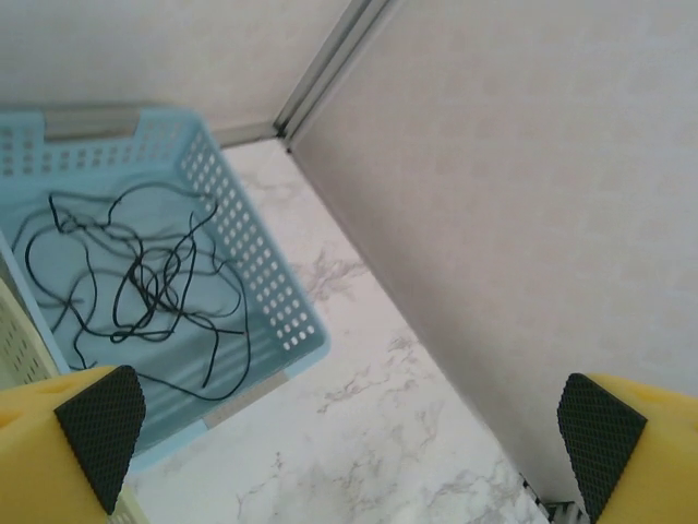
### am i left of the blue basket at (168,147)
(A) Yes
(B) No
B

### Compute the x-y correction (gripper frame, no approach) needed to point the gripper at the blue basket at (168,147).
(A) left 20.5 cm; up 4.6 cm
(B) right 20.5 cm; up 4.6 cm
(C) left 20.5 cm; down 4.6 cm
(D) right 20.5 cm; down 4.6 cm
C

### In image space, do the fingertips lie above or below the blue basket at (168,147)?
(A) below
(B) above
A

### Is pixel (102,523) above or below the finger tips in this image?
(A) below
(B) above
A

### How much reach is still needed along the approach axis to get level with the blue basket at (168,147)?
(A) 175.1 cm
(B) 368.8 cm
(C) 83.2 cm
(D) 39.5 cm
D

